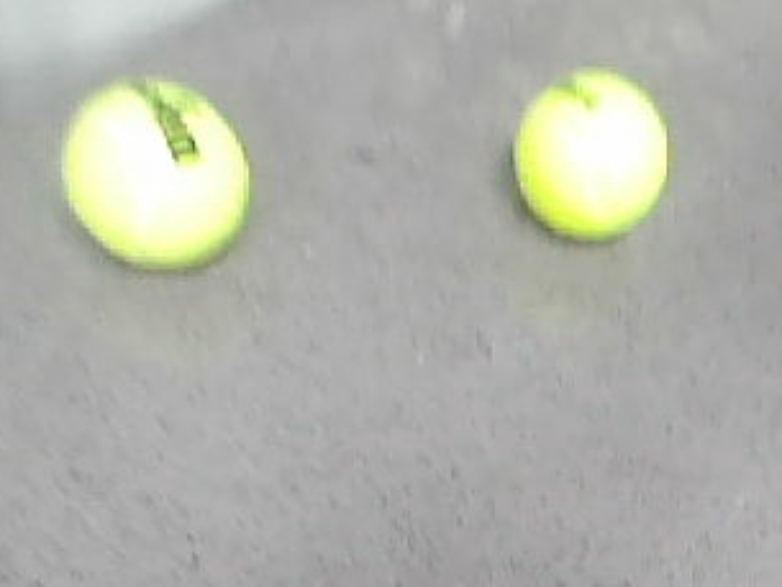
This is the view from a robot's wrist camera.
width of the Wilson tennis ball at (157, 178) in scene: 67 mm.
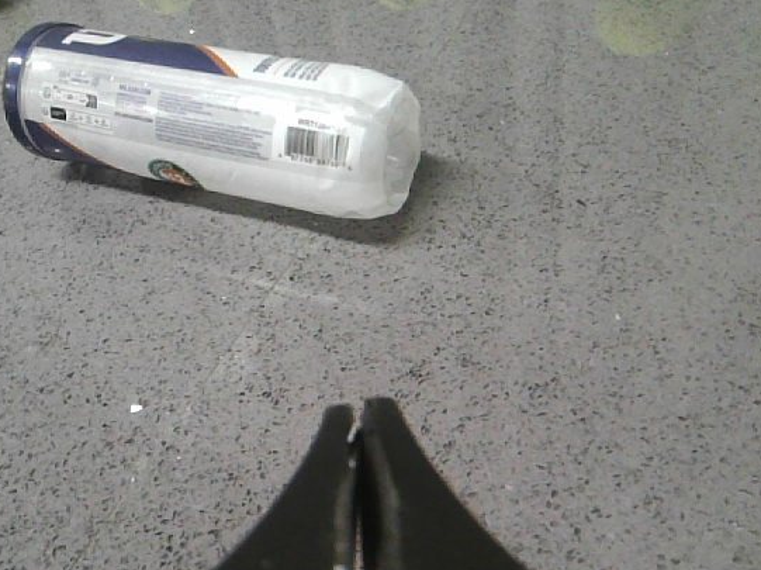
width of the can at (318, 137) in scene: 69 mm.
